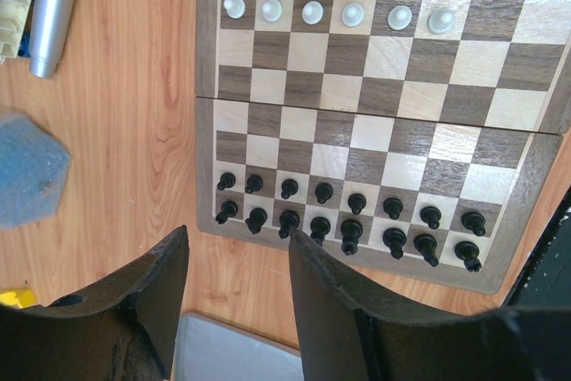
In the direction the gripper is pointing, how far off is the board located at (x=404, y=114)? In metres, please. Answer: About 0.14m.
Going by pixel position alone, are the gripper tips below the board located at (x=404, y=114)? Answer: Yes.
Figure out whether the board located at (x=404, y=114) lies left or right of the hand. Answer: Right.
